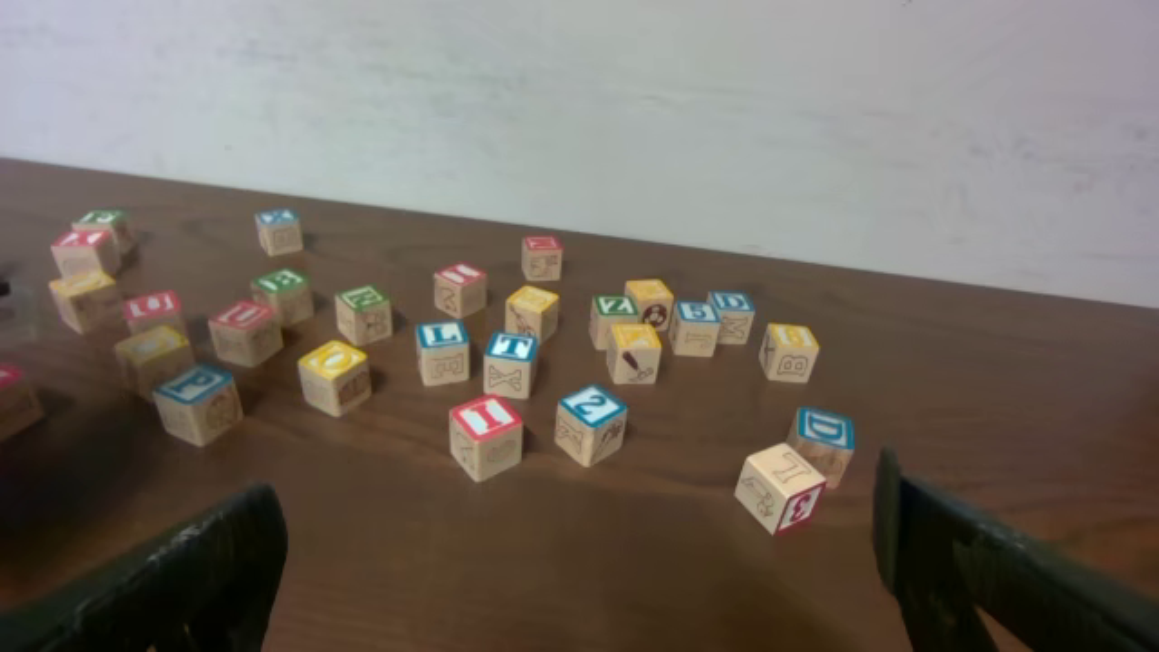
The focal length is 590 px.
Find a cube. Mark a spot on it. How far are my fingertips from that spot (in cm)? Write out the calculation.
Where the fingertips would meet: pixel (572, 539), depth ≈ 9.5 cm
Cube: pixel (783, 482), depth ≈ 29.7 cm
Forward = object depth − fingertip depth = 29.7 − 9.5 = 20.2 cm
Right of the fingertips ≈ 10.6 cm
Down from the fingertips ≈ 4.6 cm
Total distance = √(forward² + right² + down²) = √(20.2² + 10.6² + 4.6²) = 23.3 cm
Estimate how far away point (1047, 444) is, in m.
0.39
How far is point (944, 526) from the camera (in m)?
0.08
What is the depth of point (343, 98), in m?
0.59
